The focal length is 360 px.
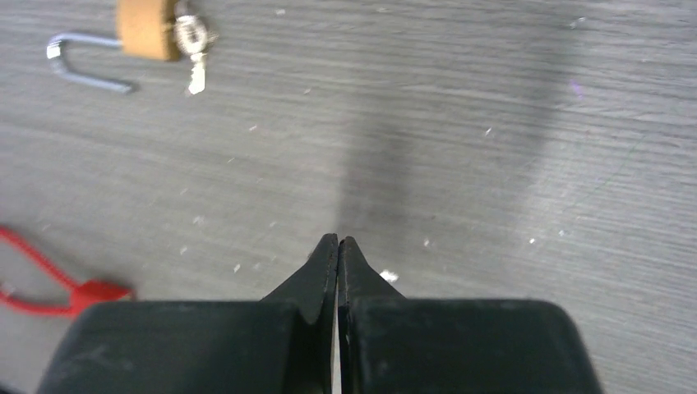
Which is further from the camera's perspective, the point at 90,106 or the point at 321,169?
the point at 90,106

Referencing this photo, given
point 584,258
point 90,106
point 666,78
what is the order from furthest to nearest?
point 90,106, point 584,258, point 666,78

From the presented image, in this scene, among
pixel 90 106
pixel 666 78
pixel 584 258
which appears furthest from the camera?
pixel 90 106

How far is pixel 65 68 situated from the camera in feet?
0.62

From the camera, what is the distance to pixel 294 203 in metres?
0.18

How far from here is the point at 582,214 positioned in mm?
145

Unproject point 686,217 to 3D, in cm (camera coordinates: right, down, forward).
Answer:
(13.3, 0.6, 13.6)

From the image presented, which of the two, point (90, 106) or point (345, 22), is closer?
point (345, 22)

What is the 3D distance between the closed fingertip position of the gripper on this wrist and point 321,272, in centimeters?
4.9

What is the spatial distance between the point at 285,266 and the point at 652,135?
0.17m

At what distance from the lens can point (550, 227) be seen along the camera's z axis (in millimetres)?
150

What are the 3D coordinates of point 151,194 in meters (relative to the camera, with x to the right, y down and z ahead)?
(-0.108, -0.004, 0.198)

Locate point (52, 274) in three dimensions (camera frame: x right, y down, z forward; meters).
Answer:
(-0.197, 0.049, 0.237)

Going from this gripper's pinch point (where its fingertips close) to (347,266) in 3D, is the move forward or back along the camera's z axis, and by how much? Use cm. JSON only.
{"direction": "back", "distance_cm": 4.4}

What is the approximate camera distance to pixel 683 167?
0.434 feet

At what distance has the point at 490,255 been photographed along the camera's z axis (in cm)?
15.9

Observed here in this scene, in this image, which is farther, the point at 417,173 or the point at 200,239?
the point at 200,239

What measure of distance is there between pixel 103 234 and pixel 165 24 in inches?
5.28

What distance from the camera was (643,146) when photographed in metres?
0.13

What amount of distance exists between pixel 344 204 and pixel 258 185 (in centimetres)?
4.6

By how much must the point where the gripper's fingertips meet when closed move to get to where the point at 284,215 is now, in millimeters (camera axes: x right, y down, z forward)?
(-27, -11, 31)

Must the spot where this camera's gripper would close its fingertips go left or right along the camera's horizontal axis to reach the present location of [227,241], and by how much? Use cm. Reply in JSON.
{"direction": "left", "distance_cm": 6.1}

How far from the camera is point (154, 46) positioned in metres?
0.16

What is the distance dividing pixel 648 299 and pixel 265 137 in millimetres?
182

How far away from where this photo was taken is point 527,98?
139mm

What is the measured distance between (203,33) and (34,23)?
4.25 inches

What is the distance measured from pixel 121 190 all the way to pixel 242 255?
8.2 centimetres
